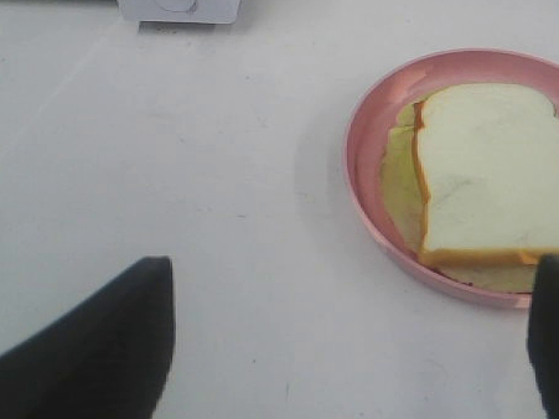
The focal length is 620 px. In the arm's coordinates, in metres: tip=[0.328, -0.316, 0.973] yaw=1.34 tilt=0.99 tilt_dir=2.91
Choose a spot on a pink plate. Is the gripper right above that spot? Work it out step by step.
Pink plate: pixel (373, 132)
Going straight down, the gripper lands: below the picture
Offset right in the picture ≈ 0.024 m
Offset up in the picture ≈ 0.225 m
Picture right, in the arm's axes = (cos(yaw), sin(yaw)) = (cos(1.34), sin(1.34)) = (0.229, 0.973)
Picture up, in the arm's axes = (-sin(yaw), cos(yaw)) = (-0.973, 0.229)
Move = offset right × picture right + offset up × picture up = 0.024 × (0.229, 0.973) + 0.225 × (-0.973, 0.229) = (-0.213, 0.075) m
Goal = tip + move = (0.328, -0.316) + (-0.213, 0.075) = (0.115, -0.241) m
Length of the move = √((-0.213)² + 0.075²) = 0.226 m
Lined up (within 0.02 m)? 0.226 ≥ 0.02, so no
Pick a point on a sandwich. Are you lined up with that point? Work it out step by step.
Sandwich: pixel (503, 177)
Going straight down, the gripper lands: below the picture
Offset right in the picture ≈ 0.100 m
Offset up in the picture ≈ 0.158 m
Picture right, in the arm's axes = (cos(yaw), sin(yaw)) = (cos(1.34), sin(1.34)) = (0.229, 0.973)
Picture up, in the arm's axes = (-sin(yaw), cos(yaw)) = (-0.973, 0.229)
Move = offset right × picture right + offset up × picture up = 0.100 × (0.229, 0.973) + 0.158 × (-0.973, 0.229) = (-0.131, 0.133) m
Goal = tip + move = (0.328, -0.316) + (-0.131, 0.133) = (0.197, -0.183) m
Length of the move = √((-0.131)² + 0.133²) = 0.187 m
Lined up (within 0.02 m)? 0.187 ≥ 0.02, so no
